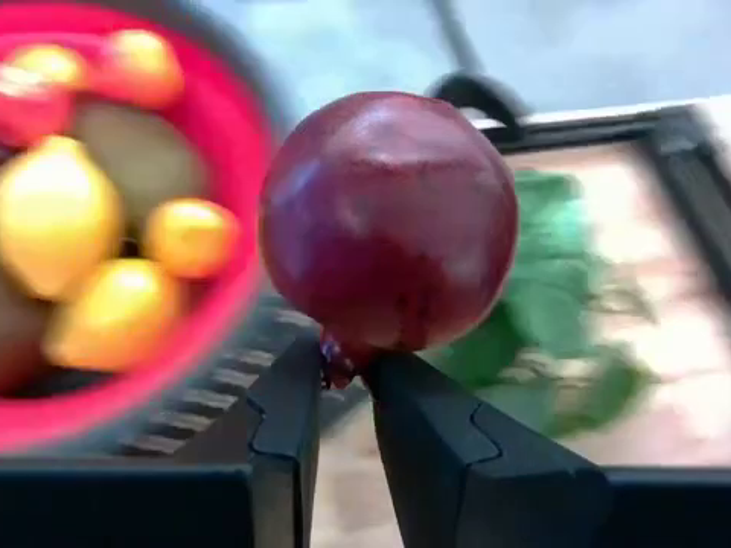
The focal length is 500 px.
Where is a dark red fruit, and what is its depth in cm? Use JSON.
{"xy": [392, 206], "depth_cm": 7.3}
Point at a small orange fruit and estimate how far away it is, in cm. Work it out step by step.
Location: (192, 230)
Endpoints: (145, 226), (234, 249)
Size in pixels = sqrt((234 - 145)^2 + (249 - 226)^2) = 92 px
Physical size ≈ 3.7 cm
Depth = focal length * physical size / size in pixels = 500 * 3.7 / 92 = 20.1 cm
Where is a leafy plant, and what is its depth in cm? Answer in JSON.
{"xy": [533, 337], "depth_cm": 25.5}
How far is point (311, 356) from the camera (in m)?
0.093
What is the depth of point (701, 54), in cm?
185.5
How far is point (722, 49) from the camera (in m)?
1.877
